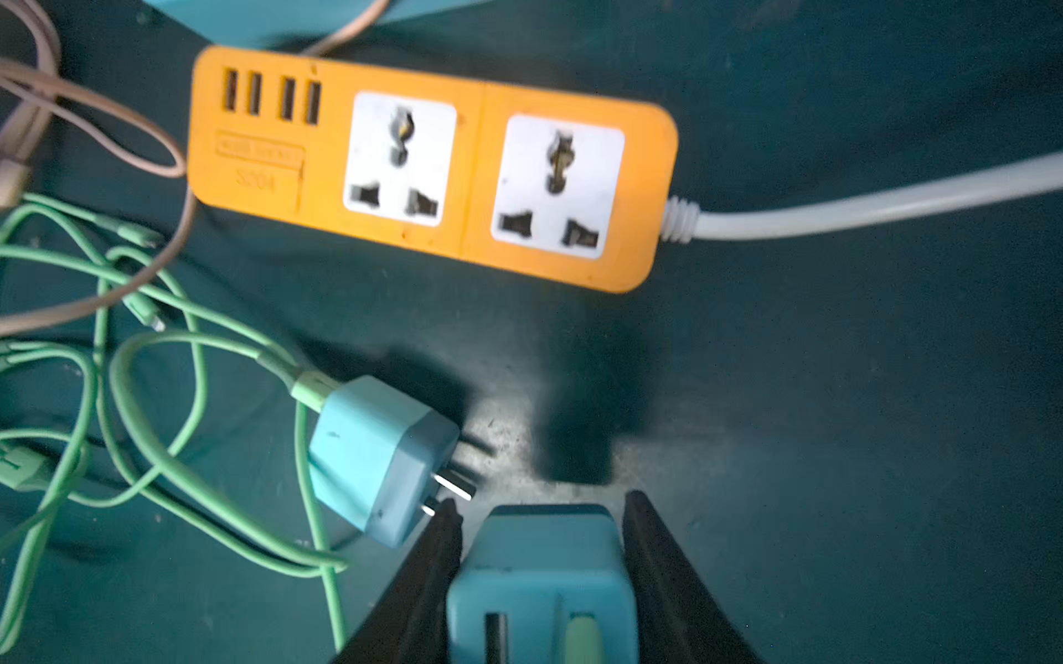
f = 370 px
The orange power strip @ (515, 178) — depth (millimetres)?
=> I'd say 113 millimetres.
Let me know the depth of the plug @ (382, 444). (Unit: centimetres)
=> Depth: 13.0 centimetres.
